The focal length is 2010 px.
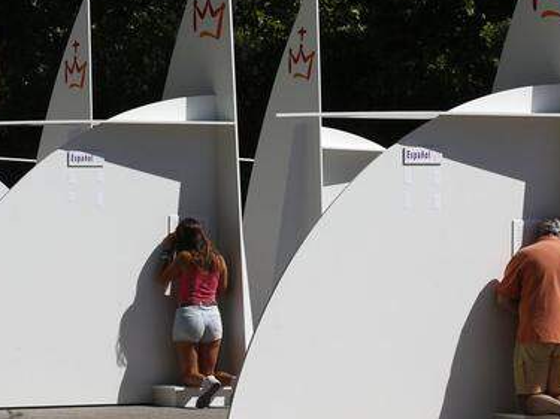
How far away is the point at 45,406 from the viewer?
16492 millimetres

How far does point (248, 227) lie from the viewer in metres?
20.3

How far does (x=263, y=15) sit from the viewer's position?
37.9m

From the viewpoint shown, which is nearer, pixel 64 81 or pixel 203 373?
pixel 203 373

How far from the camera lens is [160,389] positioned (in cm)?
1663

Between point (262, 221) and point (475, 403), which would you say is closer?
point (475, 403)

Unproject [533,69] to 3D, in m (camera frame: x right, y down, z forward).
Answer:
(1.80, -1.00, 14.27)

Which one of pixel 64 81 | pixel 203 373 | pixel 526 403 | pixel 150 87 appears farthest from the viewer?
pixel 150 87

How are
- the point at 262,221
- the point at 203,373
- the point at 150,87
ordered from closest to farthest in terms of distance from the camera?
the point at 203,373, the point at 262,221, the point at 150,87

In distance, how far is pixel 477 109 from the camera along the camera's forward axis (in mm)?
13957

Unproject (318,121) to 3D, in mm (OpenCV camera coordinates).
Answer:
(357, -810, 18453)

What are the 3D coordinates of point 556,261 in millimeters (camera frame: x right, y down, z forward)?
(1874, 354, 13654)

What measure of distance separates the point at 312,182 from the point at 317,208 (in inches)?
9.4

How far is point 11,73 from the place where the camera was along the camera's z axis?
135ft

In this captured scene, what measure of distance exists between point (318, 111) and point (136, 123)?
3.15 metres

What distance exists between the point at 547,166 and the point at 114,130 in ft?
13.3

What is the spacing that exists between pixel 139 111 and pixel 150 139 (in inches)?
14.6

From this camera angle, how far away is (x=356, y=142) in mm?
20698

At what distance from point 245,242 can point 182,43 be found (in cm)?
361

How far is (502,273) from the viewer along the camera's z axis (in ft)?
46.8

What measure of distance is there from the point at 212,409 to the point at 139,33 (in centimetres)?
2391

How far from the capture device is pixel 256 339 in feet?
44.6

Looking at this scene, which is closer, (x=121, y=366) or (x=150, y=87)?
(x=121, y=366)
